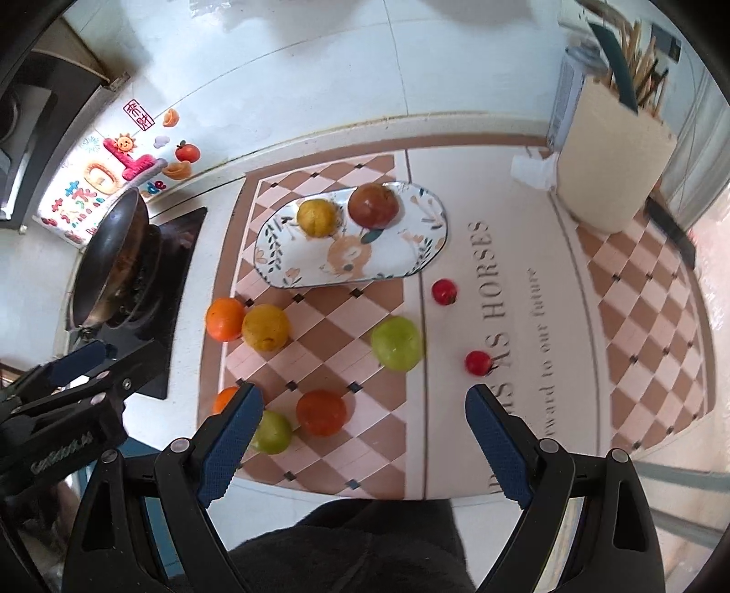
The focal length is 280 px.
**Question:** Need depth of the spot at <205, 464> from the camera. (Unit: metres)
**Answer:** 0.064 m

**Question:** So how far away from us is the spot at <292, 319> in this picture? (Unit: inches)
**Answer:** 14.9 in

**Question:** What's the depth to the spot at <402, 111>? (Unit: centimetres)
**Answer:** 40.3 cm

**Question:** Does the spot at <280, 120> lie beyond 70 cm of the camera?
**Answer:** No

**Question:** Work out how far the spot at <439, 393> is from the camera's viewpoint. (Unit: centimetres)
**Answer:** 30.4 cm

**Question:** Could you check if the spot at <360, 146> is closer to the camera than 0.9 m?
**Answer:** Yes

